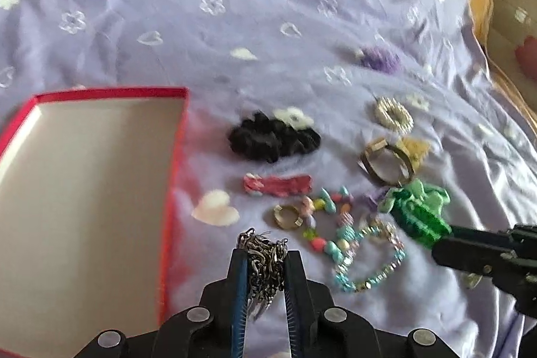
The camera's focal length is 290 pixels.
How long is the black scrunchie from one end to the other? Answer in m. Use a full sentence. At full length, the black scrunchie measures close to 0.085 m.
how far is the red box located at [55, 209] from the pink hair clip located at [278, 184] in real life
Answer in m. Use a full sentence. In the real scene, the pink hair clip and the red box are separated by 0.205 m, point to point.
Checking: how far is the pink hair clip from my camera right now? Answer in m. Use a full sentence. From the lens, the pink hair clip is about 0.257 m away.
